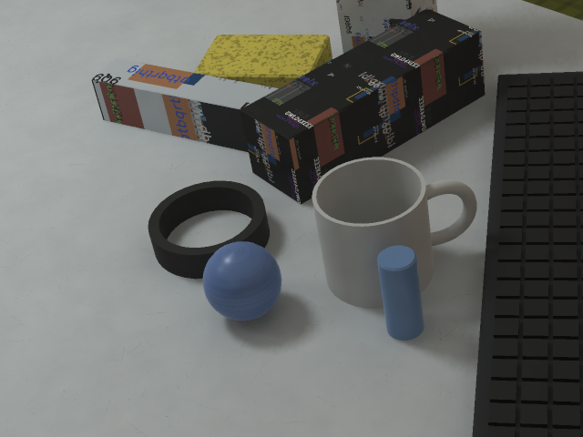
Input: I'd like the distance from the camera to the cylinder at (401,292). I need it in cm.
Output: That's 77.1 centimetres.
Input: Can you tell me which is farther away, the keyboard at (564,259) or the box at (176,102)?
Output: The box is further away.
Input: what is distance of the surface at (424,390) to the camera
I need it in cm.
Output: Approximately 76.1 centimetres.
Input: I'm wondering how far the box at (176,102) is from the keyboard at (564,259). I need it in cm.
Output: Roughly 37.8 centimetres.
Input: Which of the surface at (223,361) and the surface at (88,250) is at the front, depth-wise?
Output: Should be the surface at (223,361).
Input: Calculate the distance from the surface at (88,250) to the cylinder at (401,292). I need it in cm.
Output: Around 28.8 centimetres, point to point.
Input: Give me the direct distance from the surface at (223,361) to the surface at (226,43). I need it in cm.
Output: Estimated: 39.8 centimetres.
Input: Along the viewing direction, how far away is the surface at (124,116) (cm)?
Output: It's 106.8 centimetres away.
